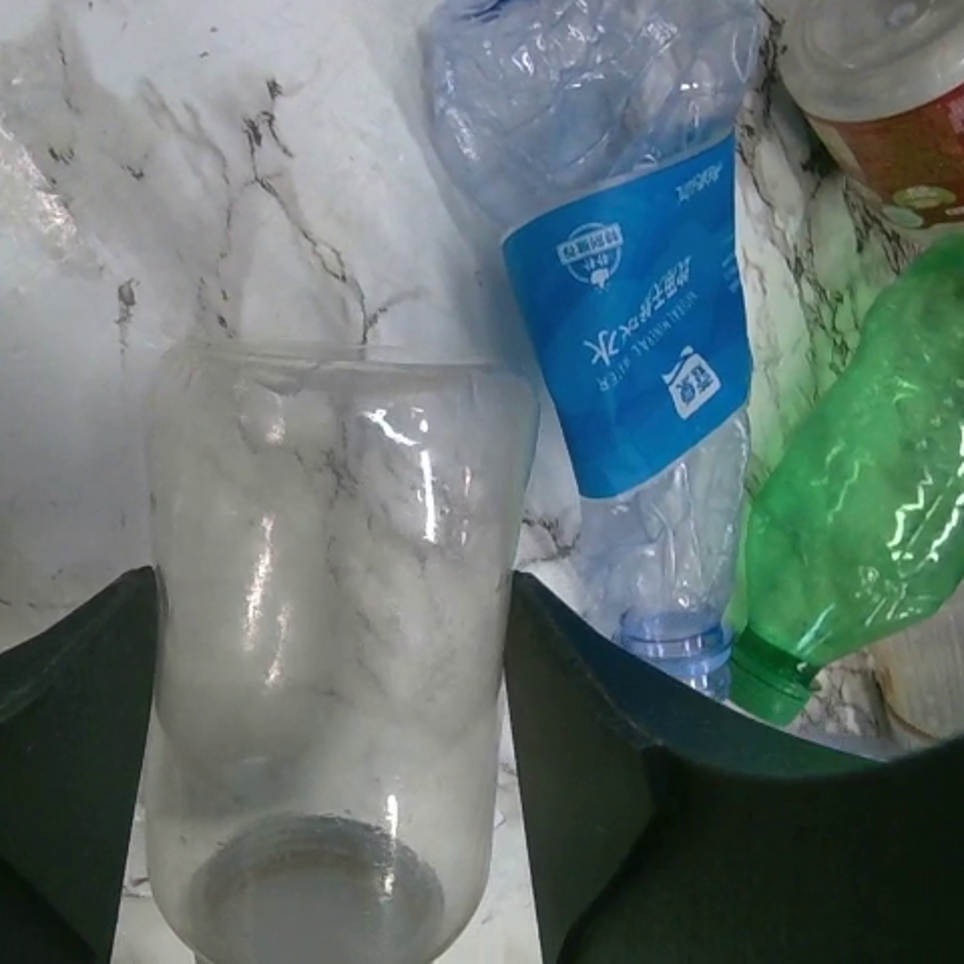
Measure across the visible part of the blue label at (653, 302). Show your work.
Real size ≈ 5.9 cm
Edge pixels: (615, 187), (700, 441)
Size in pixels = √((700 - 615)² + (441 - 187)²) = 268 px
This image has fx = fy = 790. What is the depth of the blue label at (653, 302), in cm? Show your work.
Distance from the camera = focal length × real size / size in pixels = 790 × 5.9 / 268 = 17.4 cm
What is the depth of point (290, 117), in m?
0.17
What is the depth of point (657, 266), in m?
0.17
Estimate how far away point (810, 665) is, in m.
0.26
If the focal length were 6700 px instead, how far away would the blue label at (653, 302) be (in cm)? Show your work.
Distance from the camera = focal length × real size / size in pixels = 6700 × 5.9 / 268 = 147.5 cm
